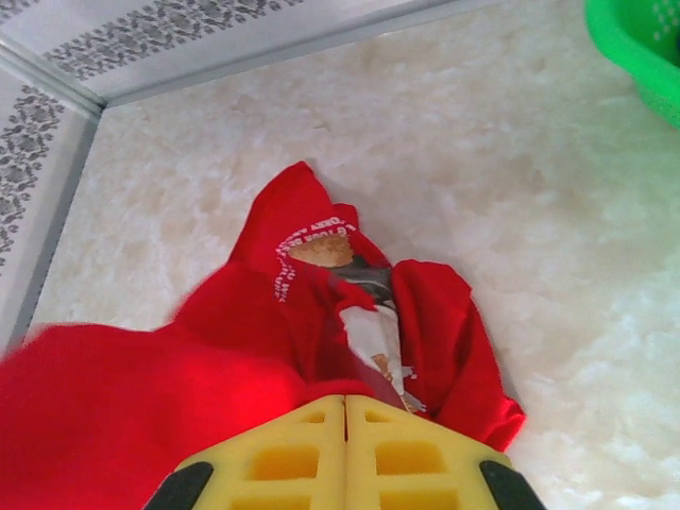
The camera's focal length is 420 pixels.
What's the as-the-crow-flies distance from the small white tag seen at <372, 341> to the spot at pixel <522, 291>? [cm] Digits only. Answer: 12.9
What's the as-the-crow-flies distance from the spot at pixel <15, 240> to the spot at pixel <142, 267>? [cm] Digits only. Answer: 33.0
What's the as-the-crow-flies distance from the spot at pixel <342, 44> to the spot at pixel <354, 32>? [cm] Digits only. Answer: 2.0
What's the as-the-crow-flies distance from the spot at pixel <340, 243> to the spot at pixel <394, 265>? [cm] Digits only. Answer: 5.4
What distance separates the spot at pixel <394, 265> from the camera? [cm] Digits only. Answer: 38.5
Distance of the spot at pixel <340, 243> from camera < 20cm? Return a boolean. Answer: False
